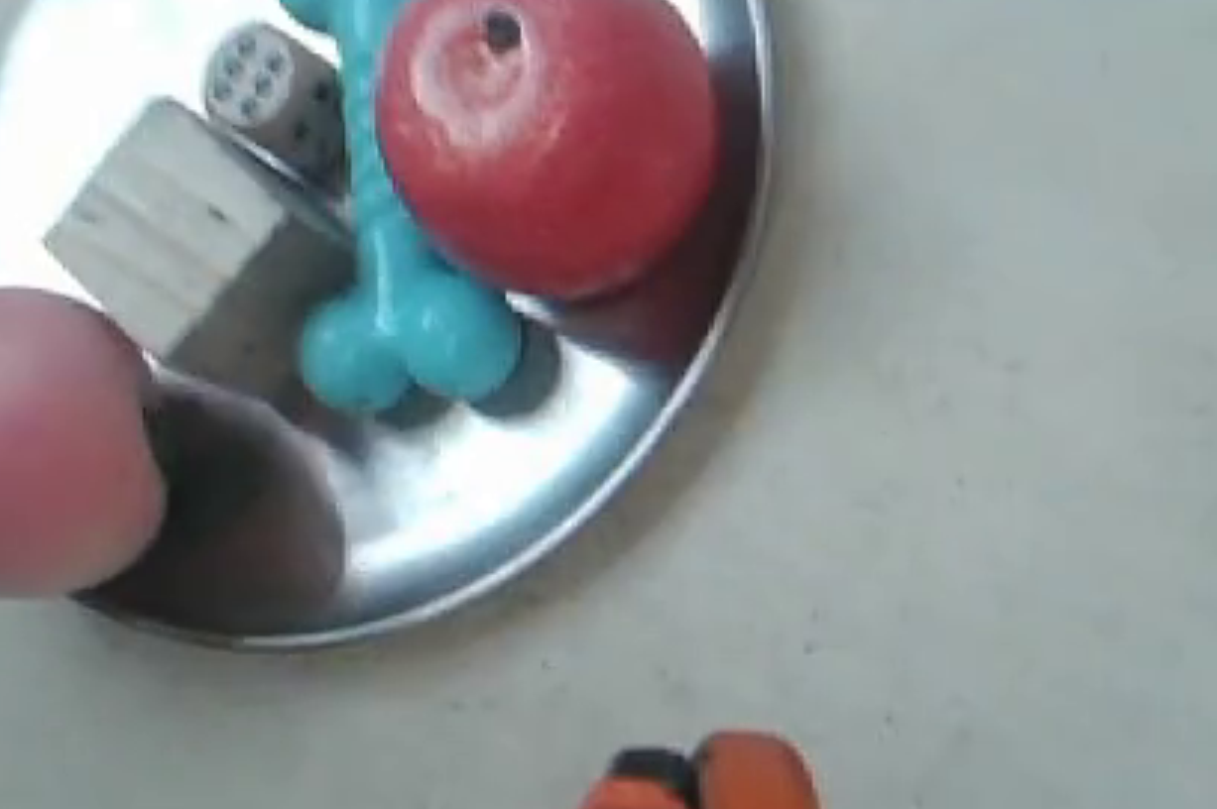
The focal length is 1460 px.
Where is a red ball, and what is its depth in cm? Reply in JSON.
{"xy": [546, 93], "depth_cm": 31.6}
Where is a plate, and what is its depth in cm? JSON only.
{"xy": [322, 527], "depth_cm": 39.2}
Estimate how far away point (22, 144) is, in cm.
43.9
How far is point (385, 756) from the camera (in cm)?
38.2
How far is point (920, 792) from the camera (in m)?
0.34
